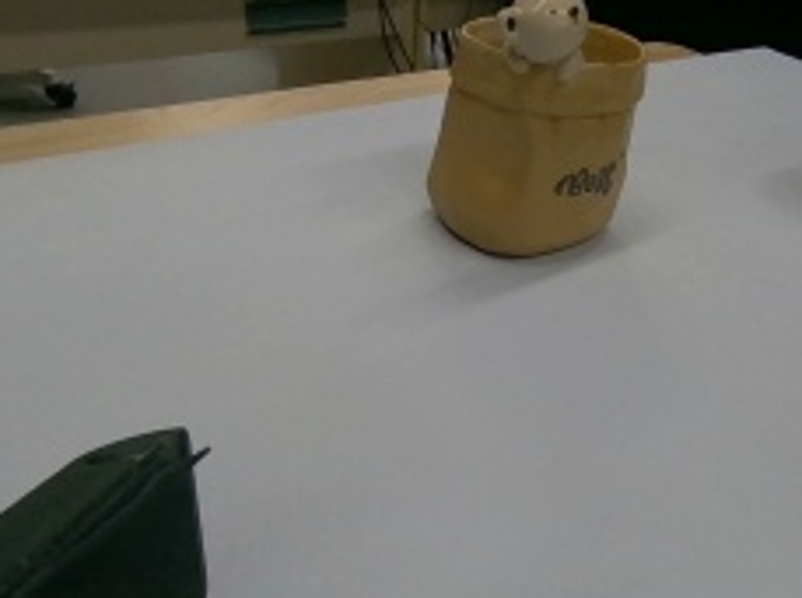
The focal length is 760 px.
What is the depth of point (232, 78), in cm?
212.3
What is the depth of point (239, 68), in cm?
216.3
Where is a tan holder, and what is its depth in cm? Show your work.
Location: (527, 173)
Edges: (443, 118), (625, 154)
Apparent span = √((625 − 443)² + (154 − 118)²) = 186 px
Physical span ≈ 7.5 cm
Depth = focal length × physical span / apparent span = 760 × 7.5 / 186 = 30.6 cm
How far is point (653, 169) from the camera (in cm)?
41.3
